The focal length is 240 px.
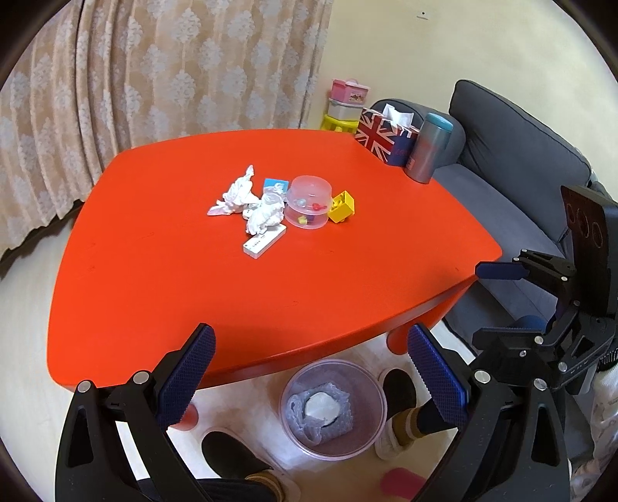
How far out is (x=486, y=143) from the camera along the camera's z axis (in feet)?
2.460

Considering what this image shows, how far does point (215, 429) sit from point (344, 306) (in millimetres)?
521

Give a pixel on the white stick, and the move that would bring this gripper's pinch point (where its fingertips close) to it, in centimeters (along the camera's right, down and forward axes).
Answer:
[265,240], offset (-5.1, -5.8, 12.7)

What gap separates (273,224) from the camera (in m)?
0.254

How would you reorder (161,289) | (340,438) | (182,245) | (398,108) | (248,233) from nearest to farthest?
(161,289) → (182,245) → (248,233) → (340,438) → (398,108)

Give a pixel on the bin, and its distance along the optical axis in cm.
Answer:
[335, 409], 50.3 cm

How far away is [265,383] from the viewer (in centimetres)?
57.3

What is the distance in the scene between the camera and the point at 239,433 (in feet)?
1.532

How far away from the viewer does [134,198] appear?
0.281m

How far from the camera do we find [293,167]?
40.4cm

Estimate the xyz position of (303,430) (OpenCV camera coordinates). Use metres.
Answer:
(-0.019, 0.384, 0.442)

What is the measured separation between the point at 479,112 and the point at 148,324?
127.3 cm

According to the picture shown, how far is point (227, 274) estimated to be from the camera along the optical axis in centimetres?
22.8

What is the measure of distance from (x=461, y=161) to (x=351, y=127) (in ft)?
2.804

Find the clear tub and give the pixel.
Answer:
(309, 206)

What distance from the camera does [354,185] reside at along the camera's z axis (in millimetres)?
400

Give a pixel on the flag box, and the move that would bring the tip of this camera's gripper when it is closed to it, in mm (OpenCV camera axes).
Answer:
(384,136), offset (168, -324, 349)

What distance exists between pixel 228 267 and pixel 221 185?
0.533 feet

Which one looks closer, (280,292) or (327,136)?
(280,292)

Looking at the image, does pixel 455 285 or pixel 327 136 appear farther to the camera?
pixel 327 136

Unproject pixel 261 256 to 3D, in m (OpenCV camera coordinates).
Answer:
(-0.055, -0.005, 0.252)
